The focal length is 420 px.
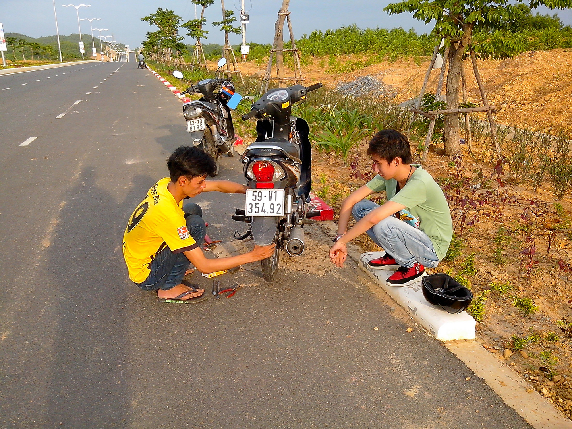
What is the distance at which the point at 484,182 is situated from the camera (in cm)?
568

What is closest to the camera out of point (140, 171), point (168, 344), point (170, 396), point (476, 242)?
point (170, 396)

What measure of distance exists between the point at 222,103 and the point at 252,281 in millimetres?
4184

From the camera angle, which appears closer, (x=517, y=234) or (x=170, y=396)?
(x=170, y=396)

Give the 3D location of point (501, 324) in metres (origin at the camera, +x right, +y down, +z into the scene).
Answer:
(1.52, 0.78, 2.96)

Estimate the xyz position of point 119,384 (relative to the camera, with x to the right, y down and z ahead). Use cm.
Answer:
(-95, 97, 240)

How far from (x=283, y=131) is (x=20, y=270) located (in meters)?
2.69

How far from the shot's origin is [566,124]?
33.6ft

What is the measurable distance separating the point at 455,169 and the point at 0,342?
6.12 metres

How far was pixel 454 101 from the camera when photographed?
271 inches

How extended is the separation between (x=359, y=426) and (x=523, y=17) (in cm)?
677

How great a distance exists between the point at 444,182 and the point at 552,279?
2.47 meters

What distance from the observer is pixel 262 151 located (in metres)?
3.20

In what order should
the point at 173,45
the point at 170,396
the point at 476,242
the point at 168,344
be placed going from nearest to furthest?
the point at 170,396 → the point at 168,344 → the point at 476,242 → the point at 173,45

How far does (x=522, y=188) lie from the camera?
5883 millimetres

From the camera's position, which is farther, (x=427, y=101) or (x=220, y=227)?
(x=427, y=101)

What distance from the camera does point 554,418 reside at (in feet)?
7.09

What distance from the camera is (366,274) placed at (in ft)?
12.0

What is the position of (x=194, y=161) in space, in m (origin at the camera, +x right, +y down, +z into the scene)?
(-0.61, -0.36, 2.81)

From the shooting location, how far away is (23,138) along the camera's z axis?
8.48 m

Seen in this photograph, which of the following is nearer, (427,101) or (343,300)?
(343,300)

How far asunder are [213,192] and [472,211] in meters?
3.30

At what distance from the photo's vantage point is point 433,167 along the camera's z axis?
22.4 feet
